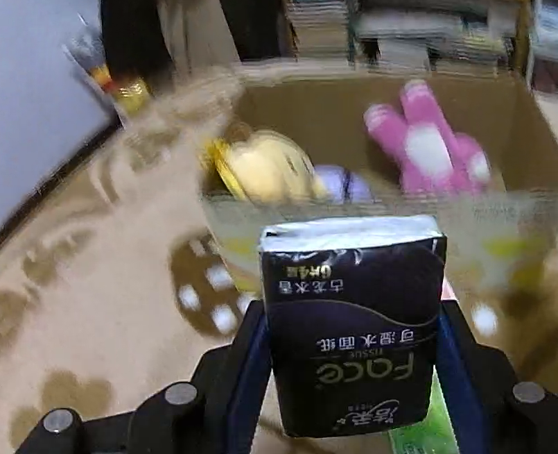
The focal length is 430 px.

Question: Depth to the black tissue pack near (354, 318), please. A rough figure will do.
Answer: 101 mm

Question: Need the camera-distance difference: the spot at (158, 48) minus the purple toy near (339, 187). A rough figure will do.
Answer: 793 mm

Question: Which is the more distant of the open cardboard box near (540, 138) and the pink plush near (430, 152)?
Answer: the pink plush

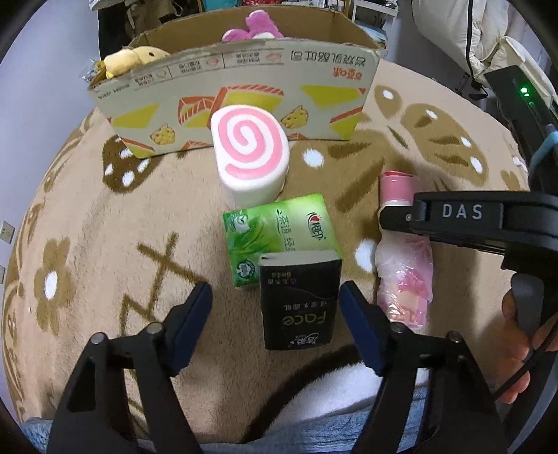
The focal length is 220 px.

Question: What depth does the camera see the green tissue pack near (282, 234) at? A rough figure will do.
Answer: 140 mm

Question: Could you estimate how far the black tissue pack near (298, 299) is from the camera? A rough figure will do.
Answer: 114 mm

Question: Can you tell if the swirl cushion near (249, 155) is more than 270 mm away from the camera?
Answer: no

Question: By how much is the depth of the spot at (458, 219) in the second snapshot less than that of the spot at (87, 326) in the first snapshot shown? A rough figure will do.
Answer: 279 mm

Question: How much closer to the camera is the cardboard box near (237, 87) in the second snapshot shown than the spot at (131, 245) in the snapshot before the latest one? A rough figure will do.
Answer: 264 mm

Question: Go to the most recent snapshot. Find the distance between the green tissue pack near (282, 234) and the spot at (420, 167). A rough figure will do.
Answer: 180 mm

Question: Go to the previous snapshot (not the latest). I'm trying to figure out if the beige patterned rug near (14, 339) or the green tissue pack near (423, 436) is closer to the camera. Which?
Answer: the green tissue pack

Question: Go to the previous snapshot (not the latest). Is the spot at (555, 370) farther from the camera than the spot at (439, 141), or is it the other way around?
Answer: the spot at (439, 141)

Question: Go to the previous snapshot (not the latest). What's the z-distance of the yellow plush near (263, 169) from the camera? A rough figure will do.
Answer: 256 mm

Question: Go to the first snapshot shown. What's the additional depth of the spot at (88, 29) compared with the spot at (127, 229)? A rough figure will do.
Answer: 697 mm

